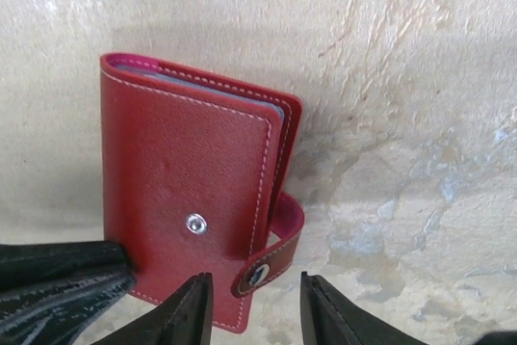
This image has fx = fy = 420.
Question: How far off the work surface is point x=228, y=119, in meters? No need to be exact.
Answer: Point x=228, y=119 is 0.03 m above the work surface.

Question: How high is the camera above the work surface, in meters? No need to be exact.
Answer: The camera is 0.16 m above the work surface.

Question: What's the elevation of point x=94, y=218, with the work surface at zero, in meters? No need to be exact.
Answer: Point x=94, y=218 is 0.00 m above the work surface.

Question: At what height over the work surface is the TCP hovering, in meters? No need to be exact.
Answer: The tool tip's height over the work surface is 0.05 m.

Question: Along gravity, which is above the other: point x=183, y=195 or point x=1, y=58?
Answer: The one that's higher is point x=183, y=195.

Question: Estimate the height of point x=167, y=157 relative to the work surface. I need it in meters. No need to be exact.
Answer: Measured up from the work surface, point x=167, y=157 is at 0.03 m.

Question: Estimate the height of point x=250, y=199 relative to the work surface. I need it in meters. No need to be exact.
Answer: Point x=250, y=199 is 0.03 m above the work surface.

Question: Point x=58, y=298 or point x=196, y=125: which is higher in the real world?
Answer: The one that's higher is point x=58, y=298.

